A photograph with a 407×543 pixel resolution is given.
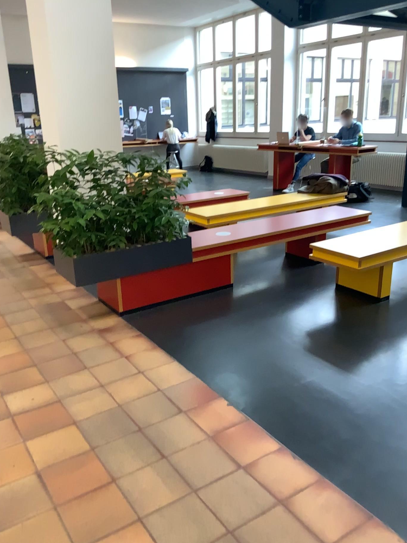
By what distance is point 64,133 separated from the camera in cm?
409

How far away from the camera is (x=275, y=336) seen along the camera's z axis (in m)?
3.29

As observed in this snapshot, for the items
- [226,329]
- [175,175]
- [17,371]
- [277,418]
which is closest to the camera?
[277,418]

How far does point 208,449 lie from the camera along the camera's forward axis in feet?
7.16

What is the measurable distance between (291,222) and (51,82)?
8.20 feet

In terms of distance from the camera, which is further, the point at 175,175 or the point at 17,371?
the point at 175,175

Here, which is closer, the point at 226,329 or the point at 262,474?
the point at 262,474

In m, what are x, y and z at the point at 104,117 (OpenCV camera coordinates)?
(-0.90, -1.39, 4.25)

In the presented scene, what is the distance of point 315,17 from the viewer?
346 centimetres

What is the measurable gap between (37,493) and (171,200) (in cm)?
233

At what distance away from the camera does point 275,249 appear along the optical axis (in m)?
4.57

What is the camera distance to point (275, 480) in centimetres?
200

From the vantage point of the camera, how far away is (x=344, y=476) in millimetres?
2021

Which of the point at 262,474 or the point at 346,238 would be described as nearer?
the point at 262,474

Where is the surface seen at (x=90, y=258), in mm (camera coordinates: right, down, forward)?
(-831, -99, 3486)

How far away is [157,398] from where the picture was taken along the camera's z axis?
2.59 metres

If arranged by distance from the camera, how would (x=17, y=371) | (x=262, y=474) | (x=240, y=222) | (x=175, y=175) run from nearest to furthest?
(x=262, y=474), (x=17, y=371), (x=175, y=175), (x=240, y=222)

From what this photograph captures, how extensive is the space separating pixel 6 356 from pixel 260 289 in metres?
2.13

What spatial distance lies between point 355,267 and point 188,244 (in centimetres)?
137

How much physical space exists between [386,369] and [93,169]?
8.01 feet

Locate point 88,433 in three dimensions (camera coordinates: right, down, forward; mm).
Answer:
(-558, 791, 2305)

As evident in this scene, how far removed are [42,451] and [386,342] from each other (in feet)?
7.32

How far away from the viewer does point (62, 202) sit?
11.3 ft
